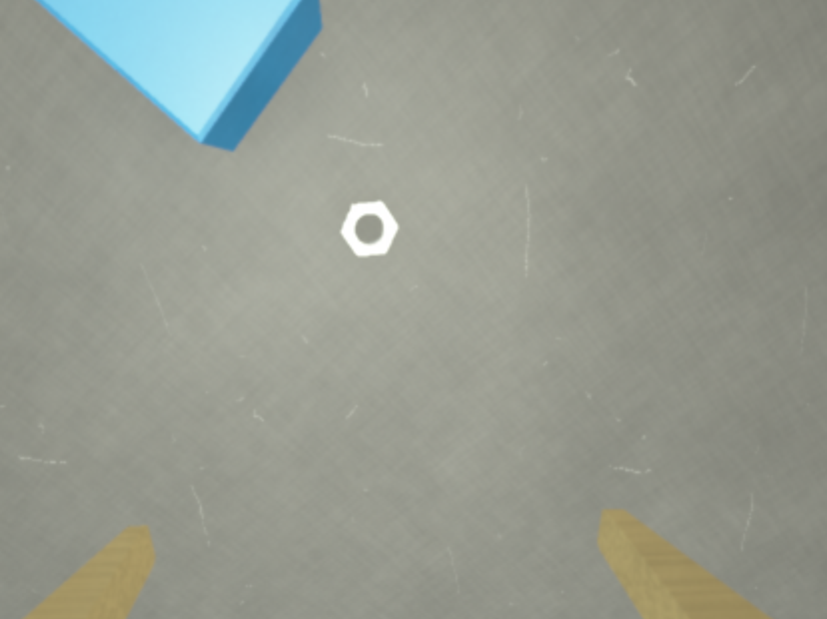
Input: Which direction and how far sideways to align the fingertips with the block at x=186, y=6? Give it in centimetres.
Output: 4.2 centimetres to the left
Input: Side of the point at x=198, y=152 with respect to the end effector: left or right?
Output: left
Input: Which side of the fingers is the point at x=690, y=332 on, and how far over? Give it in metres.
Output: 0.125 metres to the right
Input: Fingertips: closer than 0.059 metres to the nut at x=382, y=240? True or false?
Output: false
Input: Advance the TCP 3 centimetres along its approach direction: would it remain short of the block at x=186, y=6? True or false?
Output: true
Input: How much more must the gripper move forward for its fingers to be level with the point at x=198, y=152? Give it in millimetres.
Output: 101 millimetres
